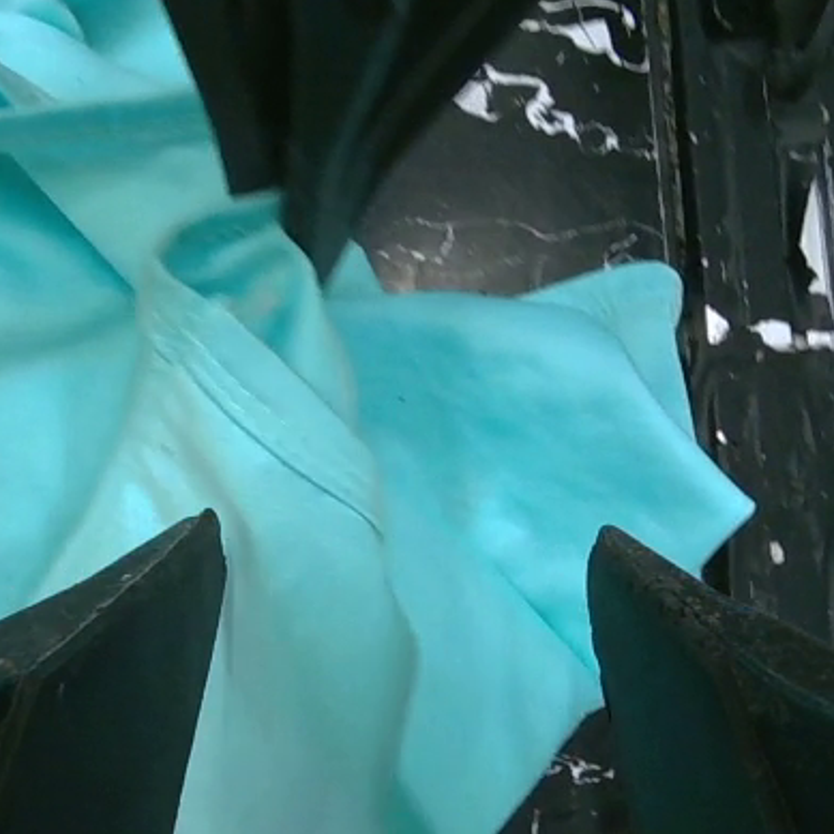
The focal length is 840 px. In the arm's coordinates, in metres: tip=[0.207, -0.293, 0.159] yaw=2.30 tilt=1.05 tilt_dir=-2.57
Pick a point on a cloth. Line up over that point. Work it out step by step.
Cloth: pixel (37, 348)
Where the gripper would land: (387, 549)
Offset right in the image ≈ -0.080 m
Offset up in the image ≈ 0.056 m
Image right, in the arm's axes = (cos(yaw), sin(yaw)) = (cos(2.30), sin(2.30)) = (-0.666, 0.746)
Image up, in the arm's axes = (-sin(yaw), cos(yaw)) = (-0.746, -0.666)
Move = offset right · image right + offset up · image up = -0.080 · (-0.666, 0.746) + 0.056 · (-0.746, -0.666) = (0.012, -0.097) m
New position = tip + move = (0.207, -0.293) + (0.012, -0.097) = (0.219, -0.390) m
Distance to move = √(0.012² + (-0.097)²) = 0.098 m
Lined up to begin with (within 0.02 m)? 0.098 ≥ 0.02, so no
